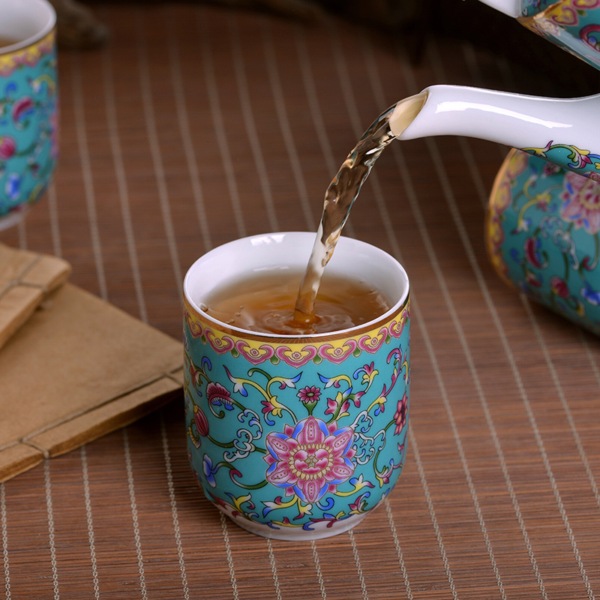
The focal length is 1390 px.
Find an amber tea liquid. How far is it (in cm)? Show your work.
Pixel: (280, 298)
Endpoints: (204, 303), (388, 304)
Size in pixels = sqrt((388 - 204)^2 + (304 - 303)^2) = 184 px
True size ≈ 6.0 cm
Depth = focal length * true size / size in pixels = 1390 * 6.0 / 184 = 45.3 cm
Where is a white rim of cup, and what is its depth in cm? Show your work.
Pixel: (304, 337)
Endpoints: (185, 298), (408, 301)
Size in pixels = sqrt((408 - 185)^2 + (301 - 298)^2) = 223 px
True size ≈ 6.5 cm
Depth = focal length * true size / size in pixels = 1390 * 6.5 / 223 = 40.5 cm
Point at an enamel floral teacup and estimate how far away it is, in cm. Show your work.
Pixel: (296, 398)
Endpoints: (292, 234), (301, 538)
Size in pixels = sqrt((301 - 292)^2 + (538 - 234)^2) = 304 px
True size ≈ 9.2 cm
Depth = focal length * true size / size in pixels = 1390 * 9.2 / 304 = 42.1 cm
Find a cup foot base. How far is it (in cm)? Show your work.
Pixel: (297, 530)
Endpoints: (217, 506), (357, 524)
Size in pixels = sqrt((357 - 217)^2 + (524 - 506)^2) = 141 px
True size ≈ 4.5 cm
Depth = focal length * true size / size in pixels = 1390 * 4.5 / 141 = 44.4 cm
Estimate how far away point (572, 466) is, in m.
0.481
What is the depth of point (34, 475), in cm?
47.6
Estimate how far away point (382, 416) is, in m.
0.424
